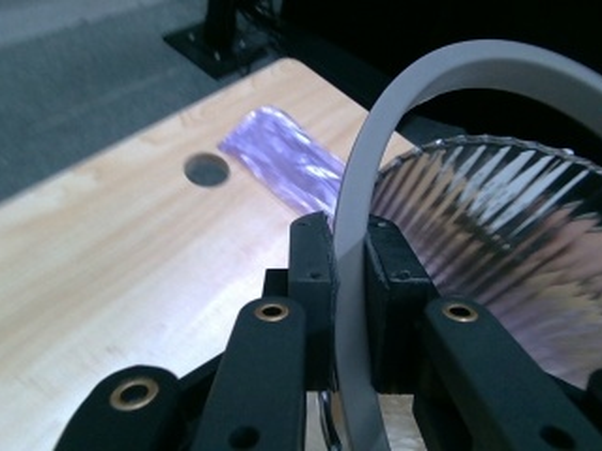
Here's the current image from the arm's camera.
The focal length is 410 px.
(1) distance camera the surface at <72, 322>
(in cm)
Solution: The surface at <72, 322> lies at roughly 33.2 cm from the camera.
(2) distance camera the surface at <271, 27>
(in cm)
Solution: The surface at <271, 27> lies at roughly 158.0 cm from the camera.
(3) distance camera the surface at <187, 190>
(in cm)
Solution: The surface at <187, 190> lies at roughly 43.0 cm from the camera.
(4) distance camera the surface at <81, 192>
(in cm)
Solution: The surface at <81, 192> lies at roughly 39.9 cm from the camera.
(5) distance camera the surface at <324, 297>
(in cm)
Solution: The surface at <324, 297> lies at roughly 7.9 cm from the camera.
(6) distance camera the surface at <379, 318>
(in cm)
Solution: The surface at <379, 318> lies at roughly 8.1 cm from the camera.
